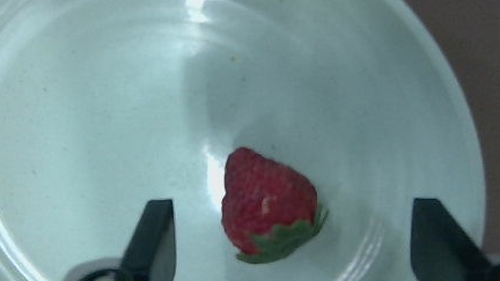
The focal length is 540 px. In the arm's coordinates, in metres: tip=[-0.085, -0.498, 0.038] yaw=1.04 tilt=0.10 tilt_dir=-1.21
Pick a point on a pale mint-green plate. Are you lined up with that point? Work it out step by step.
Pale mint-green plate: pixel (79, 56)
Going straight down, the gripper lands at: (294, 201)
Gap right in the picture ≈ -0.071 m
Gap up in the picture ≈ 0.045 m
Picture right, in the arm's axes = (cos(yaw), sin(yaw)) = (cos(1.04), sin(1.04)) = (0.506, 0.862)
Picture up, in the arm's axes = (-sin(yaw), cos(yaw)) = (-0.862, 0.506)
Move = gap right × picture right + gap up × picture up = -0.071 × (0.506, 0.862) + 0.045 × (-0.862, 0.506) = (-0.075, -0.038) m
Target = tip + move = (-0.085, -0.498) + (-0.075, -0.038) = (-0.160, -0.536) m
Length of the move = √((-0.075)² + (-0.038)²) = 0.084 m
Lined up (within 0.02 m)? 0.084 ≥ 0.02, so no
